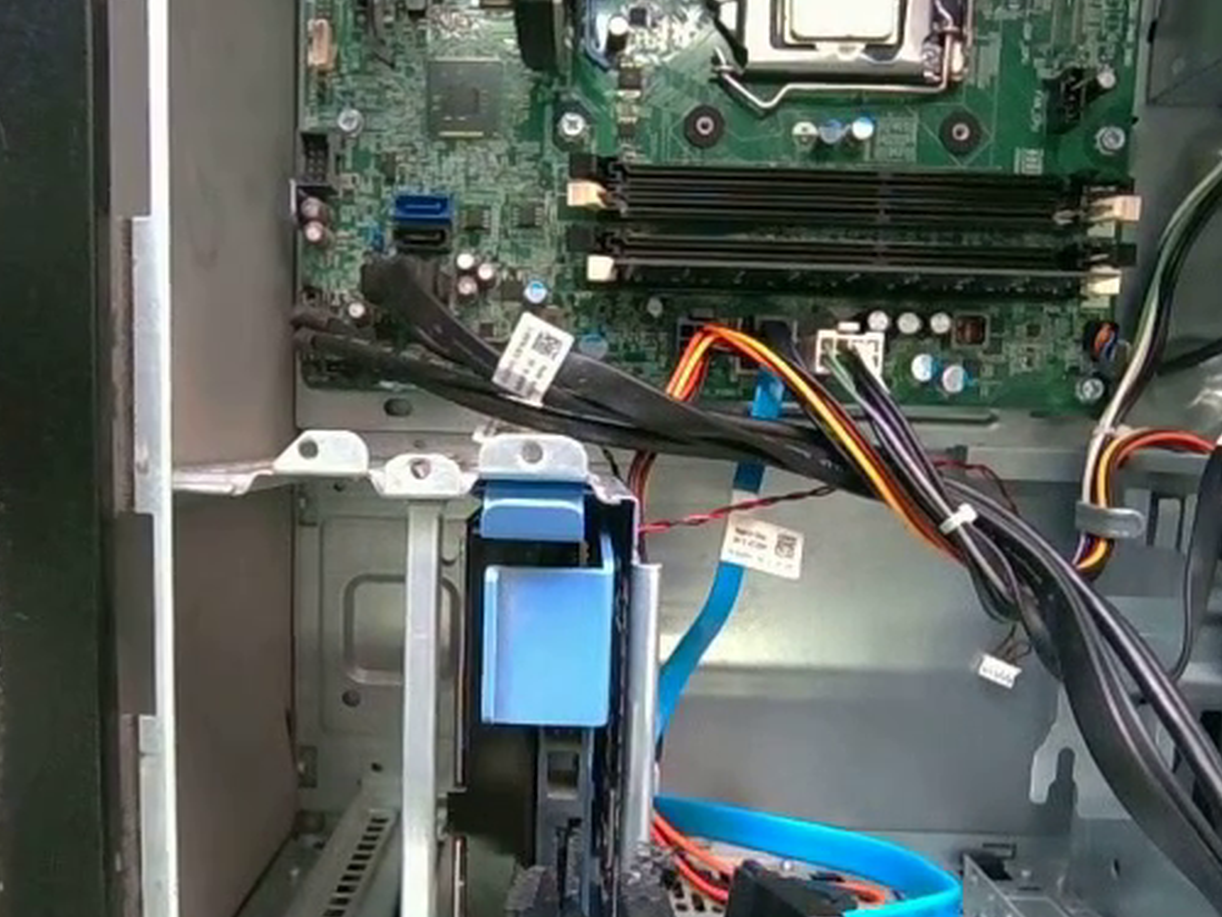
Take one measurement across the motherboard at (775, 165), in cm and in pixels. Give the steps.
Actual span ≈ 24.1 cm
Edge pixels: (302, 155), (1128, 173)
Span in the image = √((1128 - 302)² + (173 - 155)²) = 826 px
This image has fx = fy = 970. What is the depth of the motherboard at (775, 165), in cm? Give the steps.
Distance from the camera = focal length × actual span / span in the image = 970 × 24.1 / 826 = 28.3 cm
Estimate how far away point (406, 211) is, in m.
0.284
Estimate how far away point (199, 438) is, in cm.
21.4
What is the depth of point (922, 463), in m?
0.241
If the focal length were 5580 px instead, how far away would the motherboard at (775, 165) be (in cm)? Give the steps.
Distance from the camera = focal length × actual span / span in the image = 5580 × 24.1 / 826 = 162.8 cm
